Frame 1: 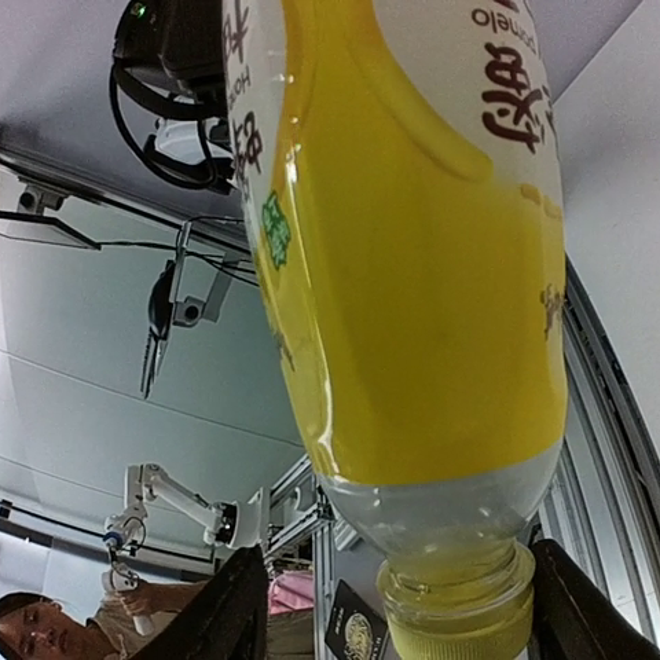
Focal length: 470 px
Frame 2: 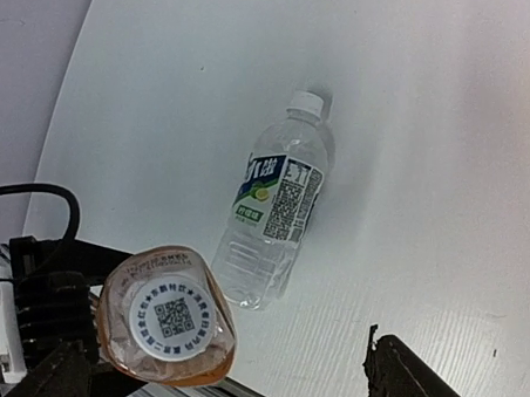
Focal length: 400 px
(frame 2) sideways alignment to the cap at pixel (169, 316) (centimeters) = left by 2.0
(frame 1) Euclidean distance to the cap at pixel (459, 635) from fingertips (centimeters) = 2.3
